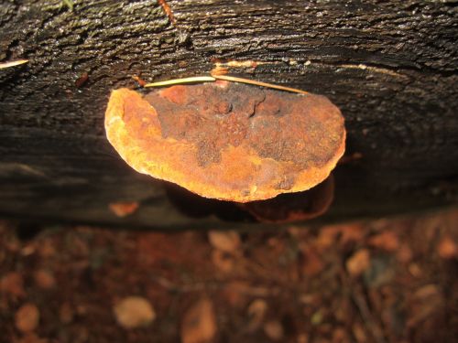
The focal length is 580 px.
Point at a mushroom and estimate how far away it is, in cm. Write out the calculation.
Position in the image: (228, 137)
Edges: (105, 128), (343, 148)
Apparent size = sqrt((343 - 105)^2 + (148 - 128)^2) = 239 px
True size ≈ 7.5 cm
Depth = focal length * true size / apparent size = 580 * 7.5 / 239 = 18.2 cm
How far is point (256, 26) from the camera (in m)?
0.171
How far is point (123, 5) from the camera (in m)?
0.163
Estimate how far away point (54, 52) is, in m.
0.176
